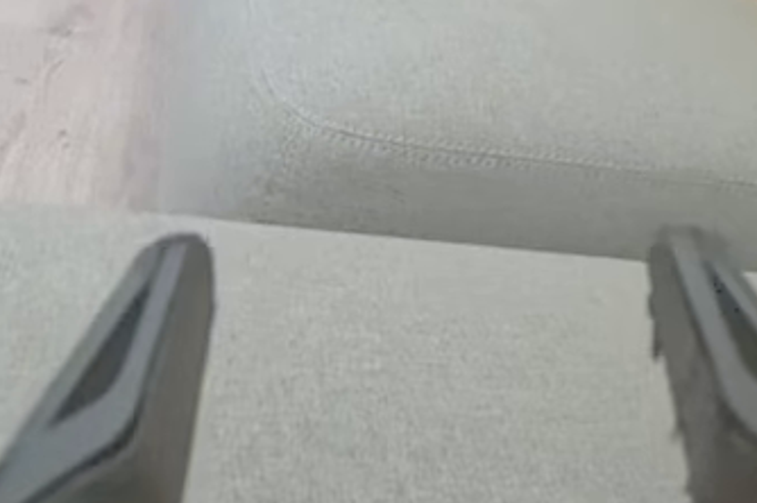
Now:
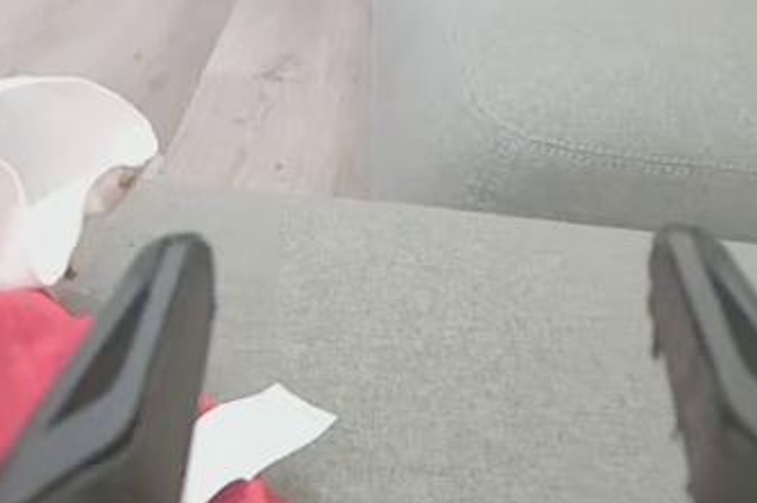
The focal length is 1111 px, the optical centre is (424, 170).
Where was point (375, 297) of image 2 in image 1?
hidden
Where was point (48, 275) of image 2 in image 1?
out of view
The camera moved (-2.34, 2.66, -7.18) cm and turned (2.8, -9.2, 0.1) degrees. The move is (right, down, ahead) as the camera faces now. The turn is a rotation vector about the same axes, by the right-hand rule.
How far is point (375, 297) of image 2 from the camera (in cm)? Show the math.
In image 1: hidden, so can't triangulate
Depth by eye ≈ 41.8 cm
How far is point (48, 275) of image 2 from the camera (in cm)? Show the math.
In image 1: out of view, so can't triangulate
Depth by eye ≈ 34.2 cm
